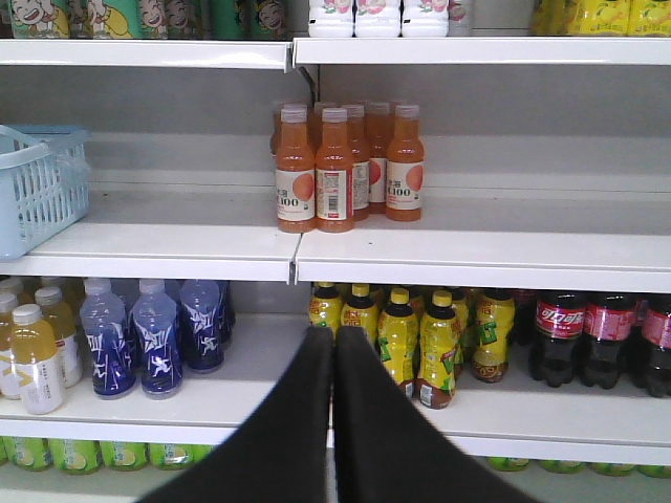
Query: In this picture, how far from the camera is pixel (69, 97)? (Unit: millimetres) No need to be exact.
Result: Around 1035 mm
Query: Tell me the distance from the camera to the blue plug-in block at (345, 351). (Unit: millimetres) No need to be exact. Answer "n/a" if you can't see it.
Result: n/a
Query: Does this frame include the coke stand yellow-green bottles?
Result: Yes
